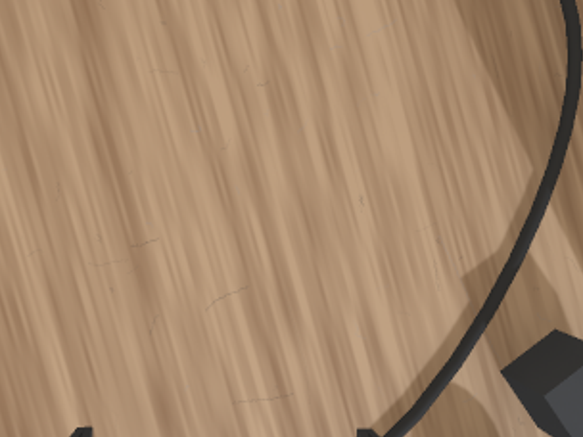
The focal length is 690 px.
- Report the depth value at the block at (574, 391). (Unit: millimetres)
- 238mm
- distance from camera to the spot at pixel (417, 127)? (Unit: millimetres)
- 244mm
- Quick one: depth of the spot at pixel (384, 238)? (Unit: millimetres)
- 245mm
- Along the viewing direction, how far away is the spot at pixel (275, 175)? (Unit: millimetres)
- 233mm
